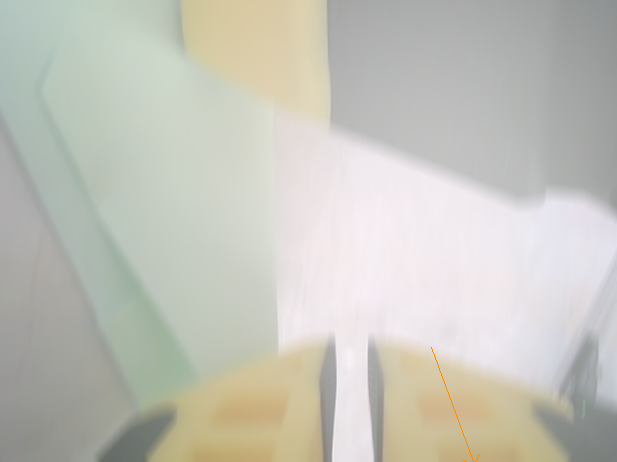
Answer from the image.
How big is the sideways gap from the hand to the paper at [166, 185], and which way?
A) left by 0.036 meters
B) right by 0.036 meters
A) left by 0.036 meters

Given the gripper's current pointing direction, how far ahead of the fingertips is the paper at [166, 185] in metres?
0.010 meters

